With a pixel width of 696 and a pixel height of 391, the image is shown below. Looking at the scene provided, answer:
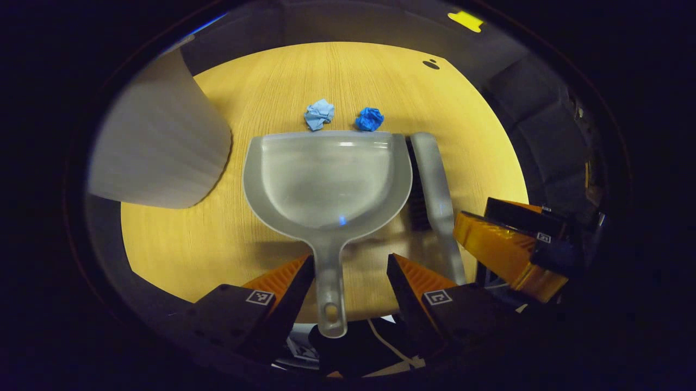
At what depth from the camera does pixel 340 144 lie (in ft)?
0.652

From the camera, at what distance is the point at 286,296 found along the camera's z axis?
83 mm

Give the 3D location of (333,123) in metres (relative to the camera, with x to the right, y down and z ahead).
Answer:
(-0.019, -0.113, 0.210)

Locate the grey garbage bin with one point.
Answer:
(158,146)

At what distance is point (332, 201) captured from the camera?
192 millimetres

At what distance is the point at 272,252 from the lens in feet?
0.608

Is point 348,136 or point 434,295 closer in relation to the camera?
point 434,295

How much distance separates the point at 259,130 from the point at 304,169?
102 mm

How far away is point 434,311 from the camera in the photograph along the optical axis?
0.186ft

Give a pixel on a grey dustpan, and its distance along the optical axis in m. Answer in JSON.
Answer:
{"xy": [326, 180], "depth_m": 0.196}

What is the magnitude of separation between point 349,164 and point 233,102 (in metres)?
0.246

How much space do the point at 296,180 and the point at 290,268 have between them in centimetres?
11.6

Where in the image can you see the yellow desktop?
(217, 239)

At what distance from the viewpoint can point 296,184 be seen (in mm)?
193

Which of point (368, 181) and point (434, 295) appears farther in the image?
point (368, 181)

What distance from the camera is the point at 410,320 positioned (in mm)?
73

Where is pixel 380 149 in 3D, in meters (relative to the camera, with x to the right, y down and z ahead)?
(0.040, -0.068, 0.202)

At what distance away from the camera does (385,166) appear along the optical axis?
0.200m

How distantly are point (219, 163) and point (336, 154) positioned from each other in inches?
5.98

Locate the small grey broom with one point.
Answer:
(435, 190)
